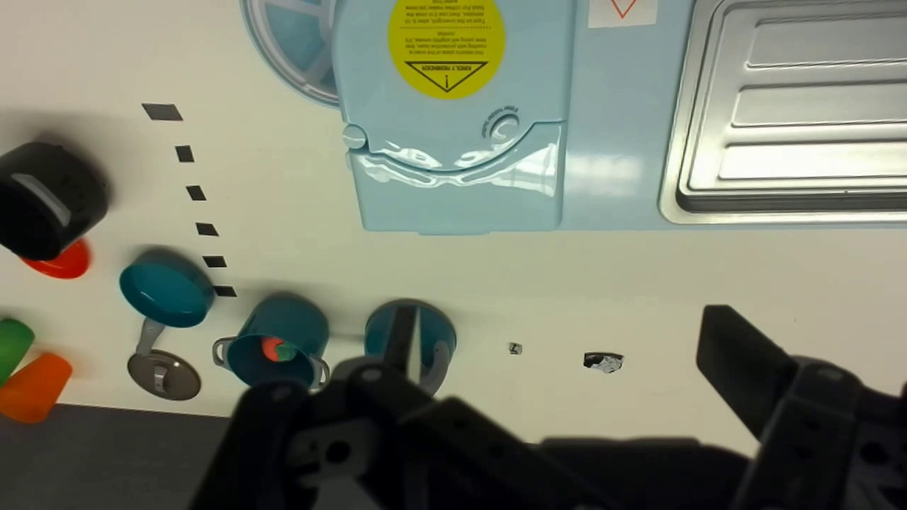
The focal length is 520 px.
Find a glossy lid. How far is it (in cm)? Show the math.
Location: (453, 205)
Endpoints: (344, 117), (567, 117)
Size in pixels = 567 - 344 = 223 px
Actual size ≈ 14.0 cm
Distance from the camera = focal length · actual size / size in pixels = 520 · 14.0 / 223 = 32.6 cm
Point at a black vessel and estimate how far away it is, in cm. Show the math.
Location: (67, 180)
Endpoints: (54, 144), (54, 258)
Size in pixels = 258 - 144 = 114 px
Actual size ≈ 12.9 cm
Distance from the camera = focal length · actual size / size in pixels = 520 · 12.9 / 114 = 58.8 cm
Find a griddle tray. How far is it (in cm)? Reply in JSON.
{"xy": [800, 105], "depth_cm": 30.5}
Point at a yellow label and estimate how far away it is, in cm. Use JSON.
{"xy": [447, 45], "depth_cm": 29.8}
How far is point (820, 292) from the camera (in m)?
0.630
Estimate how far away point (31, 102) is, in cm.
57.7
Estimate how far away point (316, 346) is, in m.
0.702
